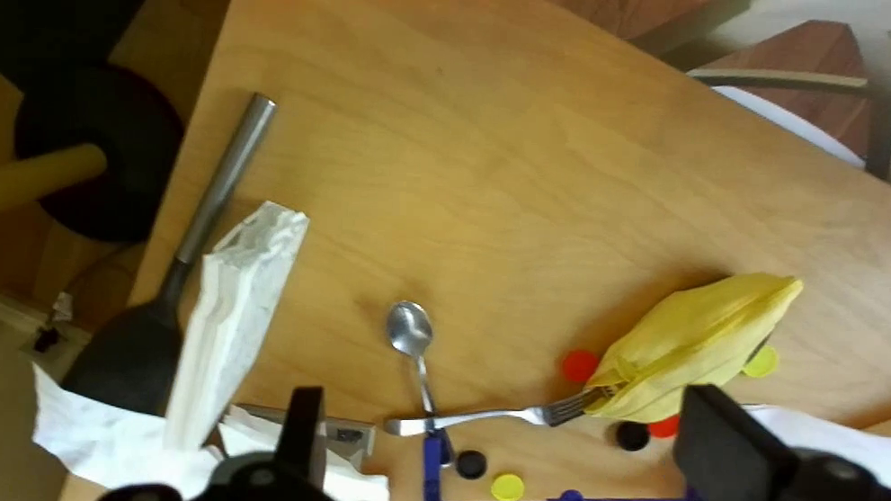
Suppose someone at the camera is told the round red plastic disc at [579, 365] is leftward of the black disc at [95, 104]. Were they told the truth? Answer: No.
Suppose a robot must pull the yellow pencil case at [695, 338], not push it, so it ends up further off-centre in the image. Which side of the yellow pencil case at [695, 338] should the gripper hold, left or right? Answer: Right.
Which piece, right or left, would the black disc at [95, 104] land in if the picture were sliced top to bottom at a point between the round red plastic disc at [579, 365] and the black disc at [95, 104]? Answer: Left.
